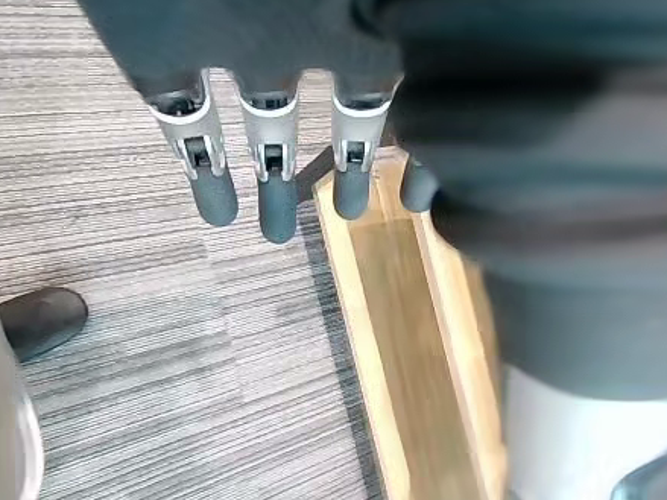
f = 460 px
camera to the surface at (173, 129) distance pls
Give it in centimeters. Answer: 12.2 centimeters
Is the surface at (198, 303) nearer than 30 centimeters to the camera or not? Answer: No
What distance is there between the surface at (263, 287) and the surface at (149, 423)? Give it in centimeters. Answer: 21.4 centimeters
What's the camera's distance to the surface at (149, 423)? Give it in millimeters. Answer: 497 millimeters
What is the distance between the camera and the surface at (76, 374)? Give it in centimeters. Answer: 47.0 centimeters
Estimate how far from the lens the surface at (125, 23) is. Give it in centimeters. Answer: 6.8 centimeters
